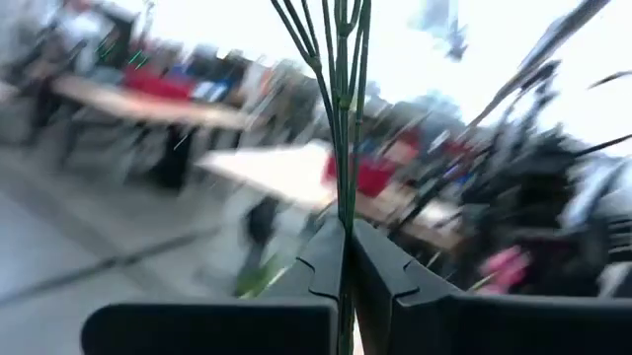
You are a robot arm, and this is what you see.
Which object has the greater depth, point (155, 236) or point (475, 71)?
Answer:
Point (475, 71)
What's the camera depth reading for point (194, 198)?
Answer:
3.33 m
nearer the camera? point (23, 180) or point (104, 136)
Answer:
Point (23, 180)
